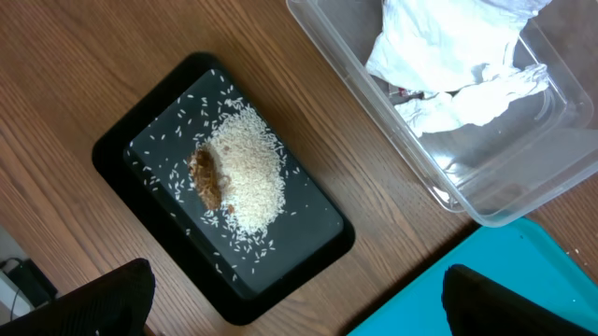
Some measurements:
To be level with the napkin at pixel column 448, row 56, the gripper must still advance 0.25 m.
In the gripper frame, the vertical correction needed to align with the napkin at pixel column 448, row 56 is 0.04 m up.
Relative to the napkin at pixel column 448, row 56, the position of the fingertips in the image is lower.
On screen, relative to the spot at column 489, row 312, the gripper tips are higher.
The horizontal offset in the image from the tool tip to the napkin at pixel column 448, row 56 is 0.15 m right.
